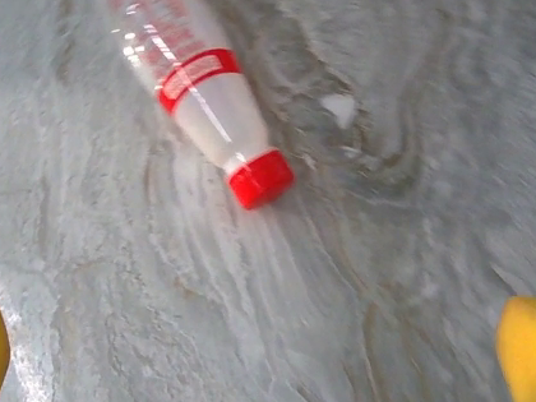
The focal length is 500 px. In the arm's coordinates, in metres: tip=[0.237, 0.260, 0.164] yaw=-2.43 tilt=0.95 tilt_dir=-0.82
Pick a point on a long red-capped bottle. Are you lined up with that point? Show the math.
Long red-capped bottle: at (174, 54)
Spot straight below the gripper: (273, 375)
Gap right in the picture ~ -0.042 m
Gap up in the picture ~ 0.139 m
Picture right, in the arm's axes = (cos(yaw), sin(yaw)) = (cos(-2.43), sin(-2.43)) = (-0.757, -0.653)
Picture up, in the arm's axes = (-sin(yaw), cos(yaw)) = (0.653, -0.757)
Move = gap right * picture right + gap up * picture up = -0.042 * (-0.757, -0.653) + 0.139 * (0.653, -0.757) = (0.123, -0.078) m
New position = tip + move = (0.237, 0.260) + (0.123, -0.078) = (0.360, 0.182) m
Distance to move = sqrt(0.123**2 + (-0.078)**2) = 0.146 m
Lined up (within 0.02 m)? 0.146 >= 0.02, so no
